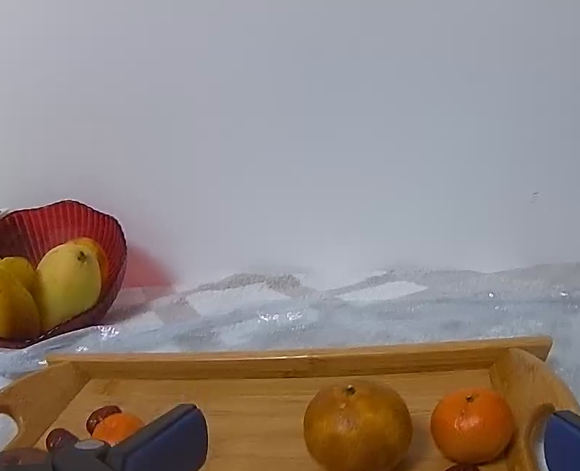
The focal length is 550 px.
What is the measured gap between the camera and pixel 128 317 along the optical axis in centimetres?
57.6

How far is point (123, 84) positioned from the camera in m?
0.660

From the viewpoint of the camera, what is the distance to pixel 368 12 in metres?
0.578

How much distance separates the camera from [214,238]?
2.278 feet

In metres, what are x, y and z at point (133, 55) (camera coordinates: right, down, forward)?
(-0.203, -0.227, 0.647)

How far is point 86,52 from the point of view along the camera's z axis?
657mm

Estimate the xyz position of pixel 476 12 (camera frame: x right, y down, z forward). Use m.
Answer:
(0.199, -0.255, 0.552)

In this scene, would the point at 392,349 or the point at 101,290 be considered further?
the point at 101,290

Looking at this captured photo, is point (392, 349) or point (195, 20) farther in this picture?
point (195, 20)

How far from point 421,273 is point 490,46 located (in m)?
0.276

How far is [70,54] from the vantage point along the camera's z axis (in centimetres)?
66.2

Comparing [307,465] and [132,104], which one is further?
[132,104]

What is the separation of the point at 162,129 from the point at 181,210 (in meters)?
0.105

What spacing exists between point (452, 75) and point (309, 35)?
0.553ft

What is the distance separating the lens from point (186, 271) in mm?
715

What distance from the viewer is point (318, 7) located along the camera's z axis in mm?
588

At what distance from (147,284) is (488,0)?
22.07 inches

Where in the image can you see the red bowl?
(40, 245)
